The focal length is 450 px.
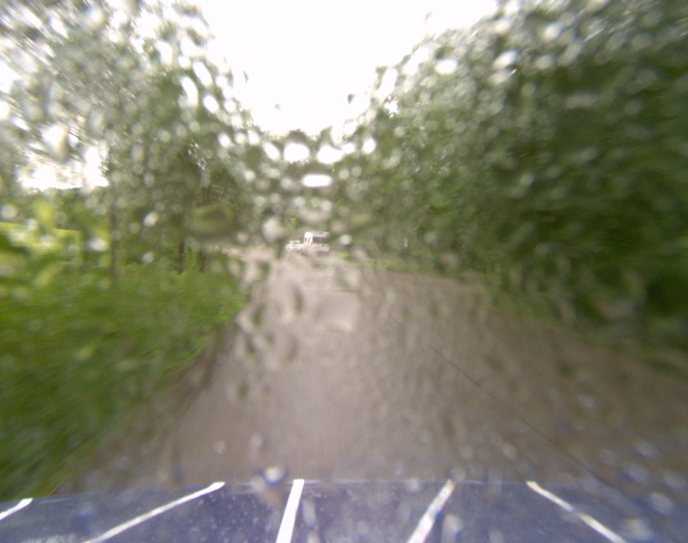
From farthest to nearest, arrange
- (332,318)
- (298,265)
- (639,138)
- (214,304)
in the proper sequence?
1. (298,265)
2. (214,304)
3. (332,318)
4. (639,138)

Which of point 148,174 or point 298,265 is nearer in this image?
point 148,174

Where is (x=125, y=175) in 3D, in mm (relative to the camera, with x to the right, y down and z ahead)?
(-7627, -3332, 14935)

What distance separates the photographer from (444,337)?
835 cm

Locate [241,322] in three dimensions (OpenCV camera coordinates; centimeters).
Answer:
(-249, 121, 1066)

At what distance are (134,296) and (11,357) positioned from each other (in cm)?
367

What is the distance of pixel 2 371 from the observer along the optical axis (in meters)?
4.47

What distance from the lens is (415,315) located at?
10679mm

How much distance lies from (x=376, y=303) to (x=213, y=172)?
5.62 metres

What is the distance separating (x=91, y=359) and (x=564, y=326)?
23.4 feet

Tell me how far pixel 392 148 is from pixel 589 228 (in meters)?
17.6

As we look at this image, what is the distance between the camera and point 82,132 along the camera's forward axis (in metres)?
3.87

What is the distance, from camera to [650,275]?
231 inches

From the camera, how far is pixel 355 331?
883cm

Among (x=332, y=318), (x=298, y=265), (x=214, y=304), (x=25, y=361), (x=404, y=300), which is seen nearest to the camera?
(x=25, y=361)

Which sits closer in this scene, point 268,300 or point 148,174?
point 268,300

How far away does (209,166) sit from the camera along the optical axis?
1153 centimetres

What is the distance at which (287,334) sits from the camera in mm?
8693

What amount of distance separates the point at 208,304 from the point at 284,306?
2616 mm

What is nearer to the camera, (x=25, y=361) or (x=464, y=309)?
(x=25, y=361)

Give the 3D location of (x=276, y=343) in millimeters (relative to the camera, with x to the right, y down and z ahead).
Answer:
(-1228, 1255, 7887)

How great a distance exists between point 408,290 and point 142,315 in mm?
9725

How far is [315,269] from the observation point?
1007 inches
